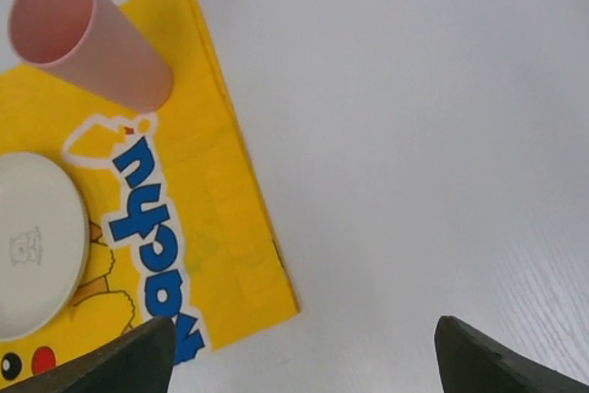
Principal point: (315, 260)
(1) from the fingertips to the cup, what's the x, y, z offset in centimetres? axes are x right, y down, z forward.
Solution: -21.6, -22.4, 26.9
